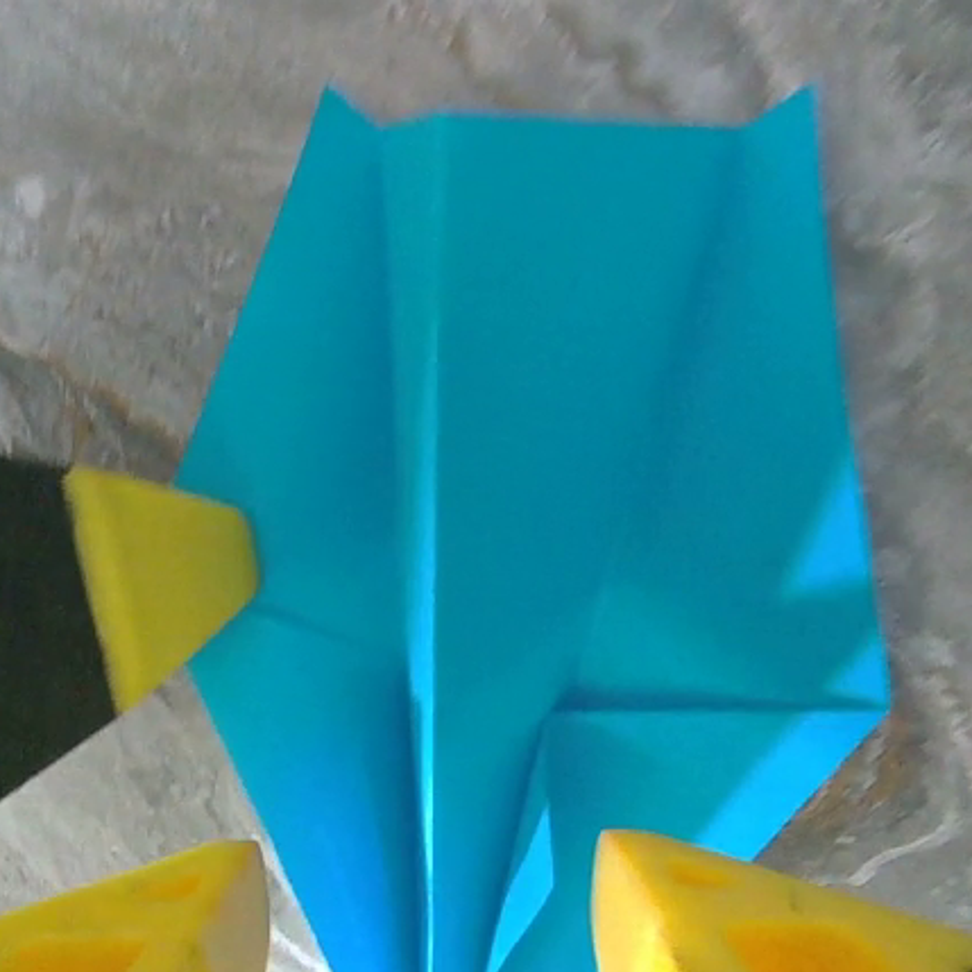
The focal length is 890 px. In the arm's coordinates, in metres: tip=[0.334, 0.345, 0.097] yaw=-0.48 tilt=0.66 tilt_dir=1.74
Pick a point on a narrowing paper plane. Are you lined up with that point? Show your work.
Narrowing paper plane: at (556, 454)
Going straight down, the gripper lands at: (575, 781)
Offset right in the picture ≈ -0.001 m
Offset up in the picture ≈ 0.054 m
Picture right, in the arm's axes = (cos(yaw), sin(yaw)) = (cos(-0.48), sin(-0.48)) = (0.887, -0.462)
Picture up, in the arm's axes = (-sin(yaw), cos(yaw)) = (0.462, 0.887)
Move = offset right × picture right + offset up × picture up = -0.001 × (0.887, -0.462) + 0.054 × (0.462, 0.887) = (0.024, 0.048) m
Target = tip + move = (0.334, 0.345) + (0.024, 0.048) = (0.358, 0.393) m
Distance to move = √(0.024² + 0.048²) = 0.054 m
Lined up (within 0.02 m)? 0.054 ≥ 0.02, so no
